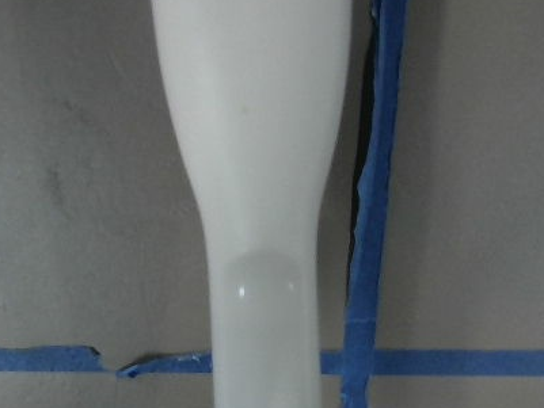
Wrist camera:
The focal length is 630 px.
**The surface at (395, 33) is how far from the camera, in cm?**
about 17.2 cm

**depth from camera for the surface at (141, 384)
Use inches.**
about 8.0 in

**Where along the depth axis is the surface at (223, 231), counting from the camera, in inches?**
about 5.0 in

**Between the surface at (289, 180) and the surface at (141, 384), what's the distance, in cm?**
about 11.2 cm

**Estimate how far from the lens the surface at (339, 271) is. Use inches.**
about 7.6 in

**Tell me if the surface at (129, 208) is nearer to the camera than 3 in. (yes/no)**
no

